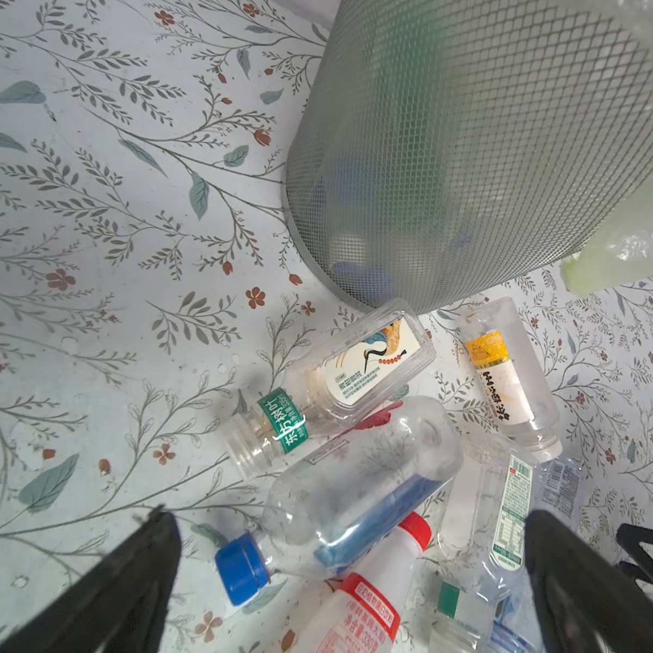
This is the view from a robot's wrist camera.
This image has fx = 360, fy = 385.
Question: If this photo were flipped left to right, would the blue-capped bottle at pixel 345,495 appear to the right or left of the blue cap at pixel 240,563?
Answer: Left

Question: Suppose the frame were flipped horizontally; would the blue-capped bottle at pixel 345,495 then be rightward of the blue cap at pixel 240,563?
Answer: No

